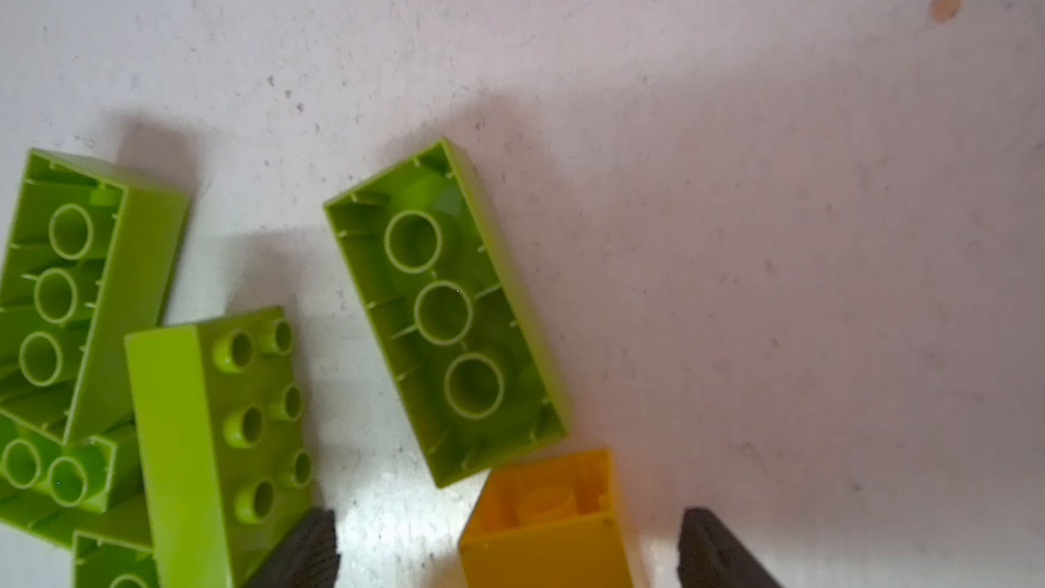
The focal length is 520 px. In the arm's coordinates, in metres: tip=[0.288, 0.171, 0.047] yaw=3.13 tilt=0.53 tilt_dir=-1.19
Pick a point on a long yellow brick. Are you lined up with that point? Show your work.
Long yellow brick: at (558, 581)
Going straight down, the gripper lands at: (498, 526)
Error right in the picture ~ 0.012 m
Error up in the picture ~ -0.009 m
Picture right, in the arm's axes = (cos(yaw), sin(yaw)) = (cos(3.13), sin(3.13)) = (-1.000, 0.012)
Picture up, in the arm's axes = (-sin(yaw), cos(yaw)) = (-0.012, -1.000)
Move = error right * picture right + error up * picture up = 0.012 * (-1.000, 0.012) + (-0.009) * (-0.012, -1.000) = (-0.012, 0.009) m
New position = tip + move = (0.288, 0.171) + (-0.012, 0.009) = (0.276, 0.180) m
Length of the move = sqrt((-0.012)**2 + 0.009**2) = 0.015 m
Lined up (within 0.02 m)? 0.015 < 0.02, so yes
